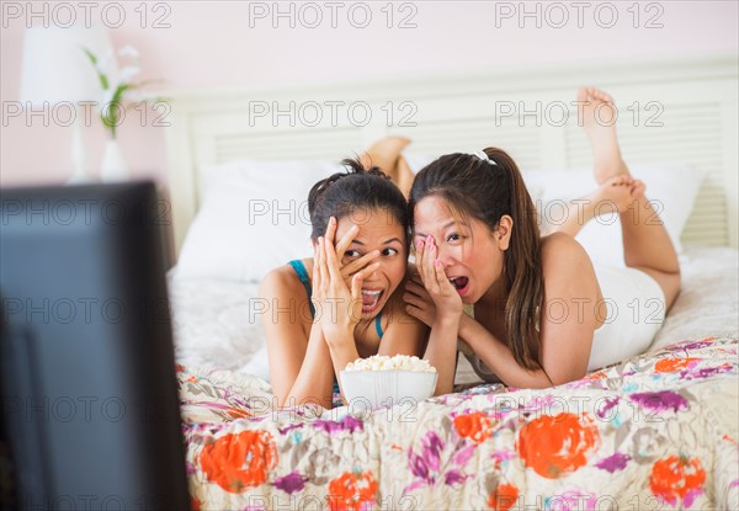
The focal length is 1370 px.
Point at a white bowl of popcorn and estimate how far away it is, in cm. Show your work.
Location: (387, 381)
Endpoints: (341, 384), (437, 376)
Apparent size = sqrt((437 - 341)^2 + (384 - 376)^2) = 96 px
Actual size: about 15.2 cm
Distance from the camera = focal length * actual size / apparent size = 1370 * 15.2 / 96 = 216.9 cm
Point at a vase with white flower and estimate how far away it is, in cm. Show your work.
Location: (116, 104)
Endpoints: (112, 180), (118, 49)
Apparent size = sqrt((118 - 112)^2 + (180 - 49)^2) = 131 px
Actual size: about 35.5 cm
Distance from the camera = focal length * actual size / apparent size = 1370 * 35.5 / 131 = 371.3 cm
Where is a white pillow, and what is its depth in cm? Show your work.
Location: (607, 225)
Endpoints: (410, 169), (691, 208)
Apparent size = sqrt((691 - 410)^2 + (208 - 169)^2) = 284 px
Actual size: about 69.9 cm
Distance from the camera = focal length * actual size / apparent size = 1370 * 69.9 / 284 = 337.2 cm
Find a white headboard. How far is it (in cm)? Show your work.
Location: (473, 123)
Endpoints: (168, 133), (734, 123)
Apparent size = sqrt((734 - 168)^2 + (133 - 123)^2) = 566 px
Actual size: about 150.6 cm
Distance from the camera = focal length * actual size / apparent size = 1370 * 150.6 / 566 = 364.5 cm
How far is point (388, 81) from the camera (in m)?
3.628
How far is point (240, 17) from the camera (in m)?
3.735
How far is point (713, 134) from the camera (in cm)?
357.5
